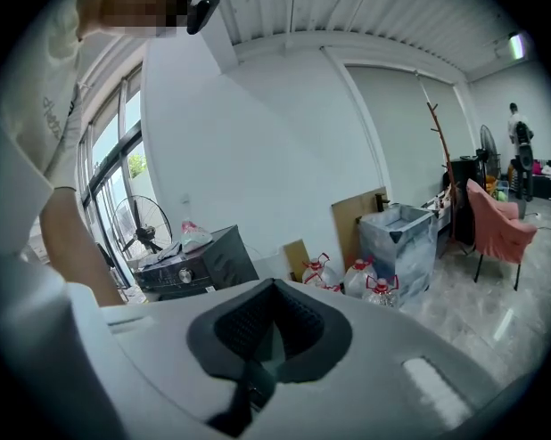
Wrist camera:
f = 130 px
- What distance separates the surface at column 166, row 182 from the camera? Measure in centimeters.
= 114.1
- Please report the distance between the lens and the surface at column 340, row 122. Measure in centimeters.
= 98.7
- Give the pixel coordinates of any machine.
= column 197, row 264
